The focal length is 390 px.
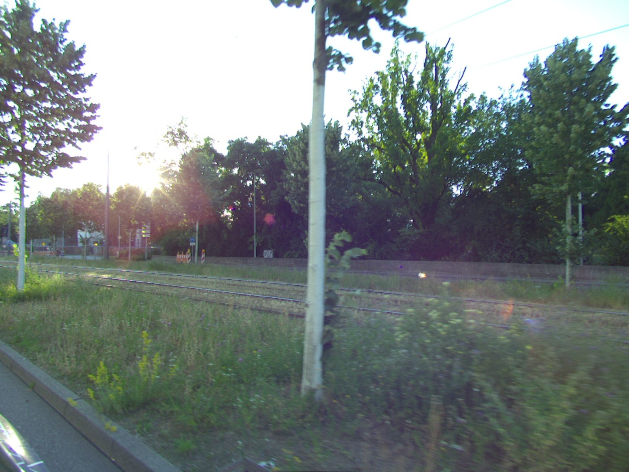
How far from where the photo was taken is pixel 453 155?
2468 centimetres

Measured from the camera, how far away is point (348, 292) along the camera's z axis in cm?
1195

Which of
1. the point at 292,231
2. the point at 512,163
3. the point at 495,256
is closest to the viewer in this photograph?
the point at 512,163

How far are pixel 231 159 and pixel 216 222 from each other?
6409mm

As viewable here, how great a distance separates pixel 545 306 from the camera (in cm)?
853

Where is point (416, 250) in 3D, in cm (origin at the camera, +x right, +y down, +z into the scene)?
(706, 96, 2721)

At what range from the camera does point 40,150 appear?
9.97 metres

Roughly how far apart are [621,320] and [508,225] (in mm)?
18774

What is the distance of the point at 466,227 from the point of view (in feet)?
86.1

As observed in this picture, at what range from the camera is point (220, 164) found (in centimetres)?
4463

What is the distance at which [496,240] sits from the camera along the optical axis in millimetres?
24213

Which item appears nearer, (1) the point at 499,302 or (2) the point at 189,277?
(1) the point at 499,302

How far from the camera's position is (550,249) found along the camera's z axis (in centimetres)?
2172

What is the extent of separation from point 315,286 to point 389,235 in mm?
16331

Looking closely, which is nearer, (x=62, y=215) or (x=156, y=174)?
(x=62, y=215)

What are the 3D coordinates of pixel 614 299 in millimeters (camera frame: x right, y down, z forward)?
(6693, 1385, 8746)

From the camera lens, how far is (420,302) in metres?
9.26

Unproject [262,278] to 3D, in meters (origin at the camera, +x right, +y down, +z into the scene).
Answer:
(-2.16, 1.72, 16.38)

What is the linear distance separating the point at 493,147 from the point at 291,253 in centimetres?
1867

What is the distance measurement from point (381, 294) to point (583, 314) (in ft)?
15.9

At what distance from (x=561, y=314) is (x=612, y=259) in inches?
684

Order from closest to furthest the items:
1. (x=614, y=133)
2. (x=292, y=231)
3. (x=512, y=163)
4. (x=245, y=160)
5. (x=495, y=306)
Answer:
(x=495, y=306), (x=614, y=133), (x=512, y=163), (x=292, y=231), (x=245, y=160)

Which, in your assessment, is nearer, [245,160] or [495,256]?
[495,256]
